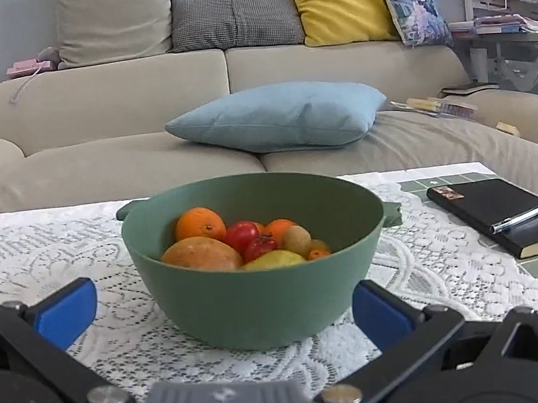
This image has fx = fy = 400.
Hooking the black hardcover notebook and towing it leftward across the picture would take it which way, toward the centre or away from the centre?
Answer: toward the centre
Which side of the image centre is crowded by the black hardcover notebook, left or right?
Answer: right
